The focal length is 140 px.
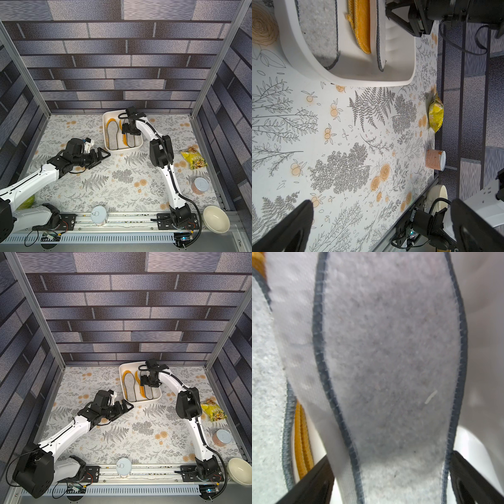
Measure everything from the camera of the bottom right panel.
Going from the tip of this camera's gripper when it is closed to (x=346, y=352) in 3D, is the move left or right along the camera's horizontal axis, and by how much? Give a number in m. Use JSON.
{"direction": "left", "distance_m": 0.025}

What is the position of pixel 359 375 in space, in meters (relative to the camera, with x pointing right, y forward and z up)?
(-0.009, 0.074, 0.001)

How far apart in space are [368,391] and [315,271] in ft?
0.186

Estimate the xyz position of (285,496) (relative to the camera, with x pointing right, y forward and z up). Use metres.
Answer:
(-0.041, 0.066, -0.049)

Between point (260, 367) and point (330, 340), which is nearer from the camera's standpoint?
point (330, 340)

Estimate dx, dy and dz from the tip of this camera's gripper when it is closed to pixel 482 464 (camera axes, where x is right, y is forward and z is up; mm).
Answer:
(76, 13, -15)

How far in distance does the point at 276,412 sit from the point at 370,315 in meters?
0.099

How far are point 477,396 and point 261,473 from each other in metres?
0.185

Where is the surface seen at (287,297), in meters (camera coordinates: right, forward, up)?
(-0.043, 0.072, 0.036)

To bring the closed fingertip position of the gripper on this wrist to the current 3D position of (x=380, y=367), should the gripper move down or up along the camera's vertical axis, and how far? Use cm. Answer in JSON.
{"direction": "up", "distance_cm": 5.7}

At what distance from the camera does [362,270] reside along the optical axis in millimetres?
64

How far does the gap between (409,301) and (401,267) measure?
0.045 feet

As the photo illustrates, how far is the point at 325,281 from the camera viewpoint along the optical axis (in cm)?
6.5

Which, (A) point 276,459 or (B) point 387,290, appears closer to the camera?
(B) point 387,290

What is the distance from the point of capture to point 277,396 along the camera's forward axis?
110mm

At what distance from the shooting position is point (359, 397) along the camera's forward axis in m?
0.076

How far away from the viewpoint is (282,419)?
0.112m

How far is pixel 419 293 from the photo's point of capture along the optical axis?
6.7cm

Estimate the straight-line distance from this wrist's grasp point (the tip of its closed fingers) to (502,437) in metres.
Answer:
0.088

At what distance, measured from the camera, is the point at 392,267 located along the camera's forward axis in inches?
2.52

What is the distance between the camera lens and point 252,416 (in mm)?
118

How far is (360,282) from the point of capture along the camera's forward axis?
0.065 metres

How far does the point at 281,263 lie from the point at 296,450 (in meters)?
0.121

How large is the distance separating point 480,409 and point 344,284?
0.396 feet

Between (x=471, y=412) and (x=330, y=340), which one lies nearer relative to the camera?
(x=330, y=340)
